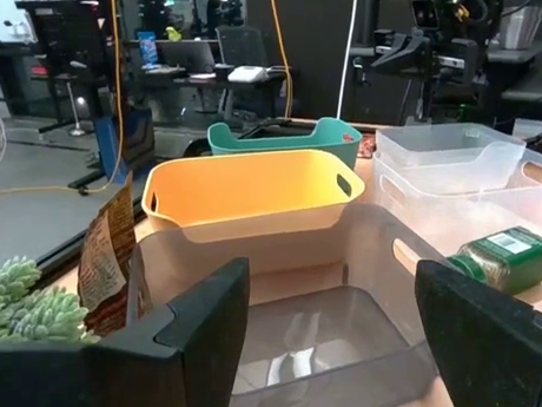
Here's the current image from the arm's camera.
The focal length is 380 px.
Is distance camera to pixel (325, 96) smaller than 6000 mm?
yes
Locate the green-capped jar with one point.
(503, 256)
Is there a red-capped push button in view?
no
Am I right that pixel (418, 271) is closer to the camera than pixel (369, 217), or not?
yes
